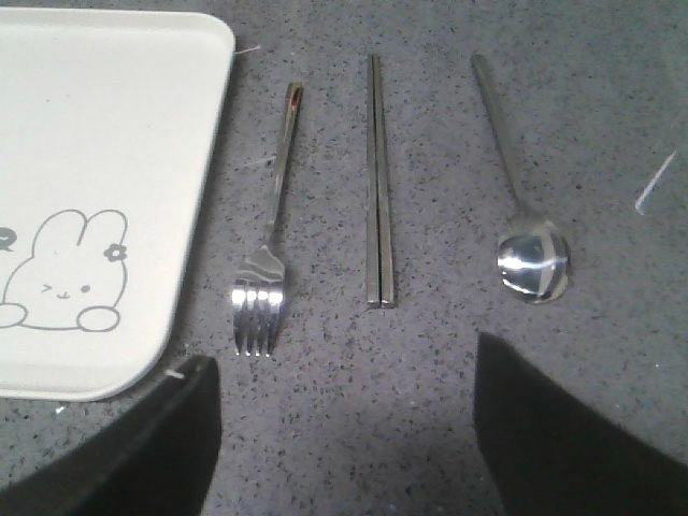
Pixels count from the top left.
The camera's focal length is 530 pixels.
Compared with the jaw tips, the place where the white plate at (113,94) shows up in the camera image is higher.
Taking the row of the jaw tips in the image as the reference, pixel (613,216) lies above it.
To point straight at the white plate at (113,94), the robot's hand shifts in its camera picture up.
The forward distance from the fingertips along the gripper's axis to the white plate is 255 mm.
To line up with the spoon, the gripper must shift right.
